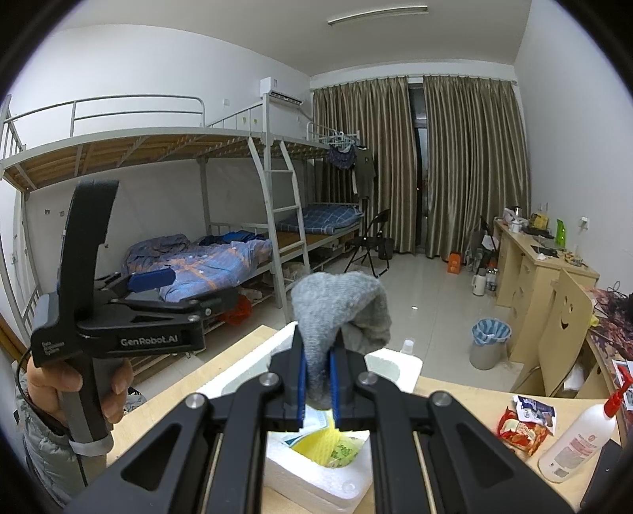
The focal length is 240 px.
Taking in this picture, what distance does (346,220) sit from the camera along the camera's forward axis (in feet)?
9.84

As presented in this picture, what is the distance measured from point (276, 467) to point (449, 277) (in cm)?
273.4

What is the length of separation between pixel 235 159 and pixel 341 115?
177.9cm

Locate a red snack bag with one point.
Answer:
[520, 431]

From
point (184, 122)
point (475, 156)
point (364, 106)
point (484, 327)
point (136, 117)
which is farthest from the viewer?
point (364, 106)

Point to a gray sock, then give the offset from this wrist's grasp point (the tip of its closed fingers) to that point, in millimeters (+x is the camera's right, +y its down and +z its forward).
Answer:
(340, 308), offset (8, -20, -30)

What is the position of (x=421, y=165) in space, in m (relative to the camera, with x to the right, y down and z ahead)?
(1.437, -1.415, 2.885)

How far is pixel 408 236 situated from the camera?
10.315 feet

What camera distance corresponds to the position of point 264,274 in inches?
90.95

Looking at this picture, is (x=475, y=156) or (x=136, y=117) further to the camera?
(x=475, y=156)

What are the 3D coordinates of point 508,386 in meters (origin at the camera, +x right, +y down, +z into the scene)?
(1.112, 0.677, 0.951)

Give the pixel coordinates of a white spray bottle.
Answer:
[577, 439]

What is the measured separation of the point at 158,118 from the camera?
1547mm

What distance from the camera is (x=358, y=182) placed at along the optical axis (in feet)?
9.60

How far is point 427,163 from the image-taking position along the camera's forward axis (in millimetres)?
2825

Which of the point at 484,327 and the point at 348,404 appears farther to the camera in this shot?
the point at 484,327

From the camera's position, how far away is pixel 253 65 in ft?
7.10

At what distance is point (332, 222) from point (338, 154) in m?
0.84

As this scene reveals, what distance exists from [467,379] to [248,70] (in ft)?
12.05

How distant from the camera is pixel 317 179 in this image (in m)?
3.61
